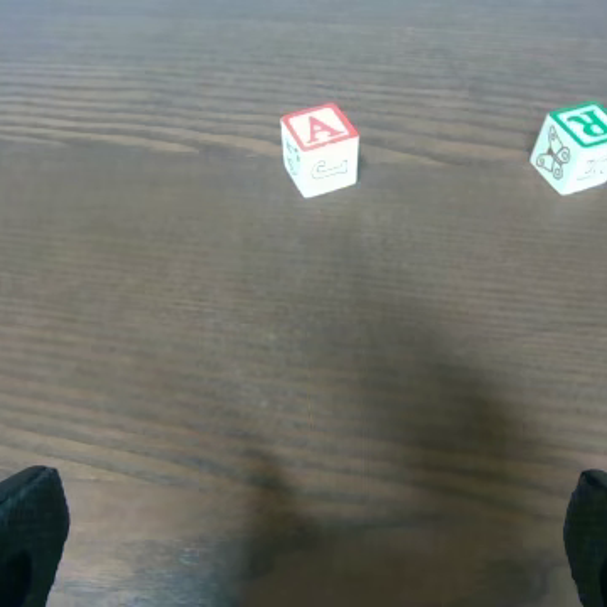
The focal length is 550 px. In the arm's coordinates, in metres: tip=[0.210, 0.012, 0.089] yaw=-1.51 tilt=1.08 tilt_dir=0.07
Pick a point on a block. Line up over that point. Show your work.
Block: pixel (319, 135)
Where the gripper would land: (311, 588)
Error right in the image ≈ 0.002 m
Error up in the image ≈ 0.188 m
Image right, in the arm's axes = (cos(yaw), sin(yaw)) = (cos(-1.51), sin(-1.51)) = (0.061, -0.998)
Image up, in the arm's axes = (-sin(yaw), cos(yaw)) = (0.998, 0.061)
Move = error right × image right + error up × image up = 0.002 × (0.061, -0.998) + 0.188 × (0.998, 0.061) = (0.188, 0.009) m
Goal = tip + move = (0.210, 0.012) + (0.188, 0.009) = (0.398, 0.021) m
Distance to move = √(0.188² + 0.009²) = 0.188 m
Lined up before moving (within 0.02 m)? 0.188 ≥ 0.02, so no
